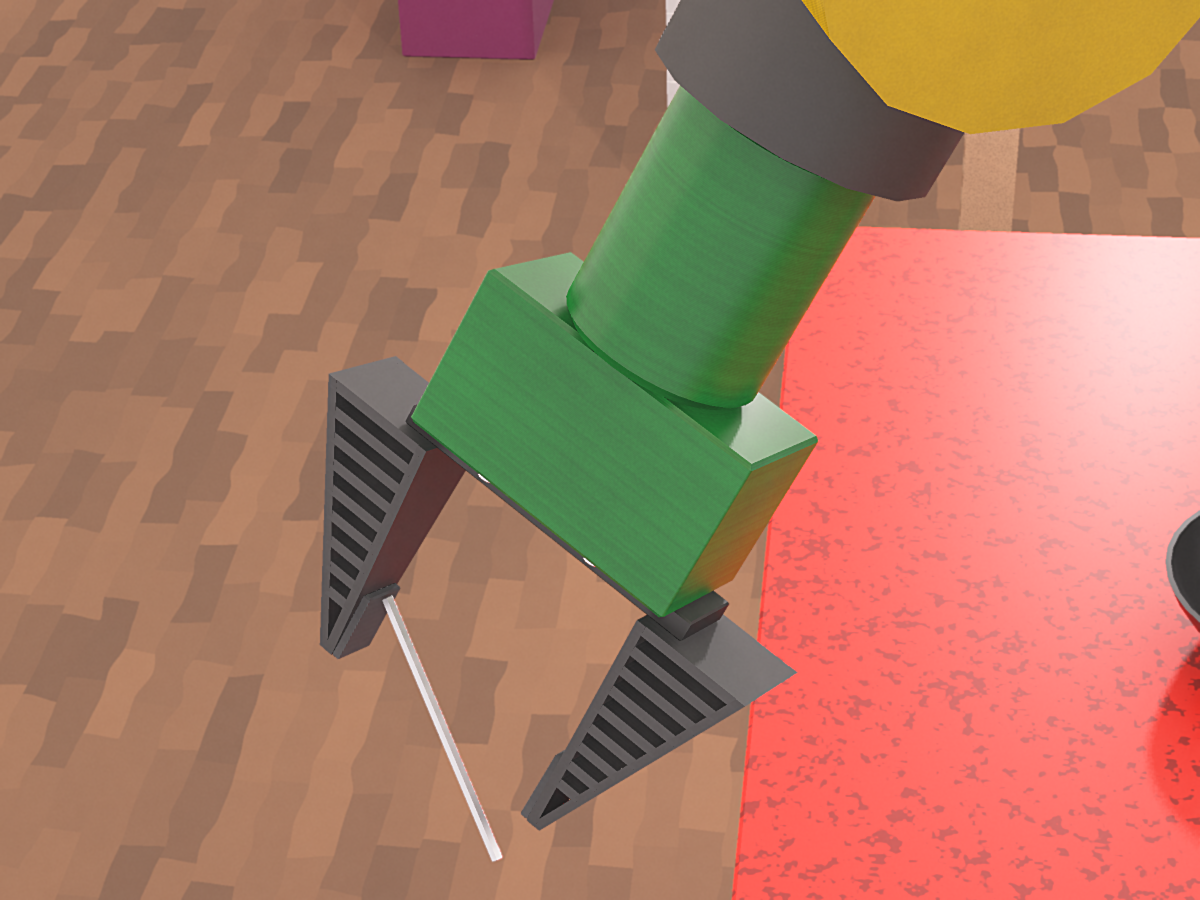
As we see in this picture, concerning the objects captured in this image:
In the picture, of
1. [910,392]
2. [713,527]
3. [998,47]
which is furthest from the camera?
[910,392]

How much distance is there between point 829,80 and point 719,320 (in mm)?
64

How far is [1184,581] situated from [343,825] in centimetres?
125.8

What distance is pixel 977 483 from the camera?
4.381 ft

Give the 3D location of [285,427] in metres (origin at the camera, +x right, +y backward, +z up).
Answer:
(-0.384, -2.884, 0.027)

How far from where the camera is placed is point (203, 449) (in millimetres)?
2849

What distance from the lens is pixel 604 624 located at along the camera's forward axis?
8.372 ft

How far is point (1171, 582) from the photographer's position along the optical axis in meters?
1.190

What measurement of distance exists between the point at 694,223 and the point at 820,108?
4.2 centimetres

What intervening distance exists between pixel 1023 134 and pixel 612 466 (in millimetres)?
3017

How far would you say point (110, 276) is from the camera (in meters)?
3.198

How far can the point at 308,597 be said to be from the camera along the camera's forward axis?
260.5 cm

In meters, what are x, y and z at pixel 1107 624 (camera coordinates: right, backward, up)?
(0.264, -1.229, -0.091)

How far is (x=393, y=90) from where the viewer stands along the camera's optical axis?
3647mm

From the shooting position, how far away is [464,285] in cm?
315.3

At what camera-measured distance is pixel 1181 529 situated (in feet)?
4.023

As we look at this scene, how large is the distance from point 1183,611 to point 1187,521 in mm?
66

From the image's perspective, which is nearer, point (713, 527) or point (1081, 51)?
point (1081, 51)

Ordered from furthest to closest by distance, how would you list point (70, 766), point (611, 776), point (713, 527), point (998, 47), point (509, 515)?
point (509, 515)
point (70, 766)
point (611, 776)
point (713, 527)
point (998, 47)

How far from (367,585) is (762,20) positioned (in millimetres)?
191

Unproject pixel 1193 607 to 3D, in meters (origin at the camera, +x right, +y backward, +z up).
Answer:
(0.303, -1.207, -0.081)

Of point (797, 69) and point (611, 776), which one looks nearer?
point (797, 69)

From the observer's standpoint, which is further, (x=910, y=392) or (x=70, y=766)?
(x=70, y=766)
